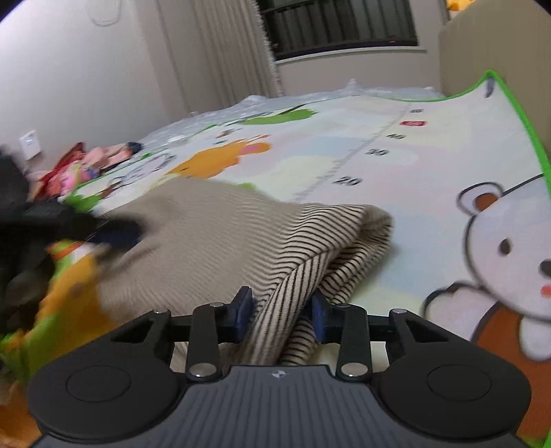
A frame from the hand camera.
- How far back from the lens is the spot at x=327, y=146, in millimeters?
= 418
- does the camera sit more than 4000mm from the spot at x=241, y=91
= No.
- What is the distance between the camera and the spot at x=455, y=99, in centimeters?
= 41.6
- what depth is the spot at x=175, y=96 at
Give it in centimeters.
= 187.2
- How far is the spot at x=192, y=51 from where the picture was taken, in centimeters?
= 188.8
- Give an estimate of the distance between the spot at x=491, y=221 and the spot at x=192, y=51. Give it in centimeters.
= 263.3
